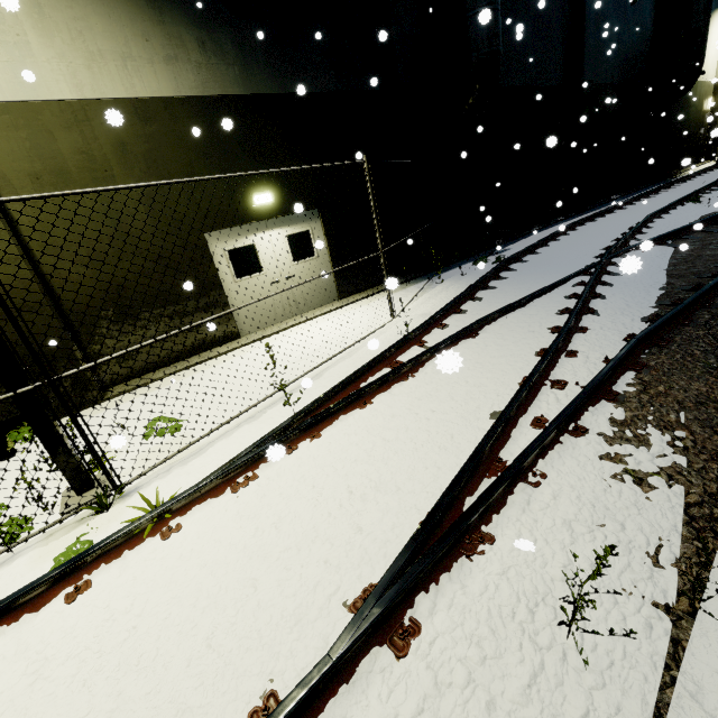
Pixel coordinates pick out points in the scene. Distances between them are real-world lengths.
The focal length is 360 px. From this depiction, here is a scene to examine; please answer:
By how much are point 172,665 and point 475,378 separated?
3.78 meters

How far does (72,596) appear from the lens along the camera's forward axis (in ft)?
8.89

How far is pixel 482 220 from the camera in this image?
13.2 meters

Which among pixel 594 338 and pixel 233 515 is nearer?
pixel 233 515

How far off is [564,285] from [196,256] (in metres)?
7.56

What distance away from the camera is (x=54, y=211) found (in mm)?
6352

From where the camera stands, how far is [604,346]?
177 inches

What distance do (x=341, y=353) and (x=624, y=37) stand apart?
21606 mm

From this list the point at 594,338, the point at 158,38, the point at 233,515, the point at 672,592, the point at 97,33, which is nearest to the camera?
the point at 672,592

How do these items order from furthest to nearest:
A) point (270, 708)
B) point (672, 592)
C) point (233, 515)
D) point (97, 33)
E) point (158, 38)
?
point (158, 38), point (97, 33), point (233, 515), point (672, 592), point (270, 708)

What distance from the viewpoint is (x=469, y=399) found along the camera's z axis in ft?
13.3

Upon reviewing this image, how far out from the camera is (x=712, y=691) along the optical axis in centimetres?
171

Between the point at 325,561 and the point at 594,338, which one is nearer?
the point at 325,561

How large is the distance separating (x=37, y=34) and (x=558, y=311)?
9.51 meters

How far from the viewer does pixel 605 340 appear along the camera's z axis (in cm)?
463

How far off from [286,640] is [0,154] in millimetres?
8235

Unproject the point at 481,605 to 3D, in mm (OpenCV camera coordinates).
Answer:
(718, 1439, 2098)

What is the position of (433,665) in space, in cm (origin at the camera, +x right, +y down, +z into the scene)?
(39, 161, 188)

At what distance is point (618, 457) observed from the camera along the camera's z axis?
294cm

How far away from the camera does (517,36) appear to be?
8.58m

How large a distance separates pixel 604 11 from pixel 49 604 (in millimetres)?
24170

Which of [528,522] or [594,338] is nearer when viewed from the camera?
[528,522]

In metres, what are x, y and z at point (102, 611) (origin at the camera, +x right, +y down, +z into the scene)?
(-1.83, 1.80, 2.56)
